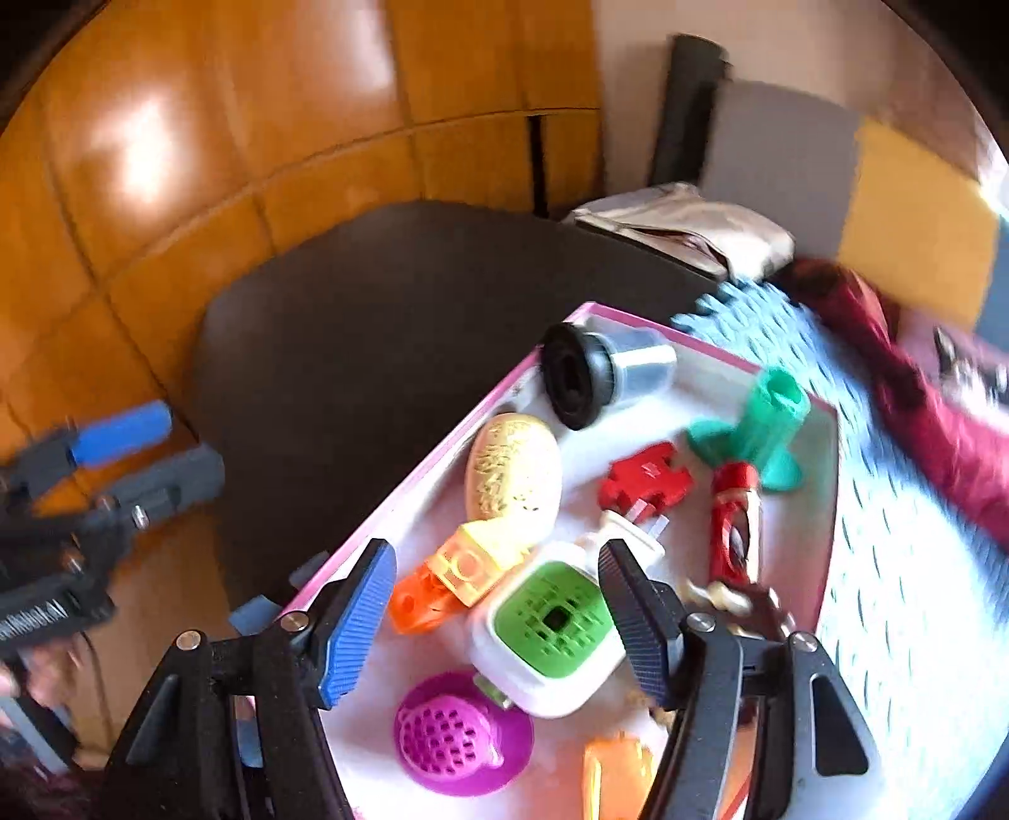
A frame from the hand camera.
From this photo, how wide is the yellow loaf at <514, 477>?
Approximately 4.4 centimetres.
distance the pink tray at <436, 455> and the magenta strainer at <461, 735>
Approximately 12.5 centimetres.
What's the straight distance from the yellow loaf at <514, 477> over to the orange blocks at <451, 578>?
Approximately 5.4 centimetres.
Who's farther from the camera here, the orange blocks at <451, 578> or the yellow loaf at <514, 477>?
The yellow loaf.
